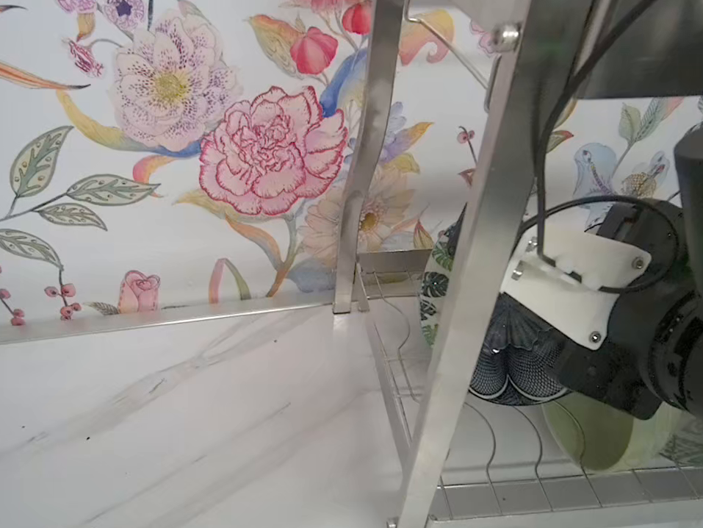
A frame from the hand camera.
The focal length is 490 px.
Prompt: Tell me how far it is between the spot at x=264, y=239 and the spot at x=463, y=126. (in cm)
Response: 25.1

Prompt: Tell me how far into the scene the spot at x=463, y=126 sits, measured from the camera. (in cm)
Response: 57.3

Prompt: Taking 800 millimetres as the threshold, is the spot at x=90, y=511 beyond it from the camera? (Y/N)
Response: N.

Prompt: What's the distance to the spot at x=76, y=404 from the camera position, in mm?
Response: 449

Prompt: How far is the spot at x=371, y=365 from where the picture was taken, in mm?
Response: 520

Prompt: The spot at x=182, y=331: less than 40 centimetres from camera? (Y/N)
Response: N.

